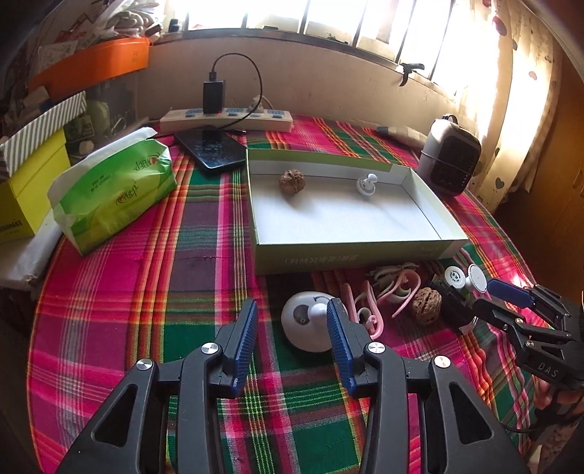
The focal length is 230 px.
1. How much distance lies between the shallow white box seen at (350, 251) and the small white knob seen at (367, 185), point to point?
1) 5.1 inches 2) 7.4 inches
1
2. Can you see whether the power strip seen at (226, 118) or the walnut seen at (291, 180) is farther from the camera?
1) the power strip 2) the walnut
1
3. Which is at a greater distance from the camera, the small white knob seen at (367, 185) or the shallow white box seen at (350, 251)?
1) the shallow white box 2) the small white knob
2
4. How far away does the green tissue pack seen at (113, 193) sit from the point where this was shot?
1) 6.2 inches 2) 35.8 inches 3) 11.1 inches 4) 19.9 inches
1
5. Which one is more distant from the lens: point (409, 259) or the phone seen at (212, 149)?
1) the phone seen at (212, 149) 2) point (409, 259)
1
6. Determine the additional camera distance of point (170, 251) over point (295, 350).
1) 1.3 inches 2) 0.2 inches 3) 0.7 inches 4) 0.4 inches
1
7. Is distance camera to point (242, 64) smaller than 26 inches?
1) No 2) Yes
2
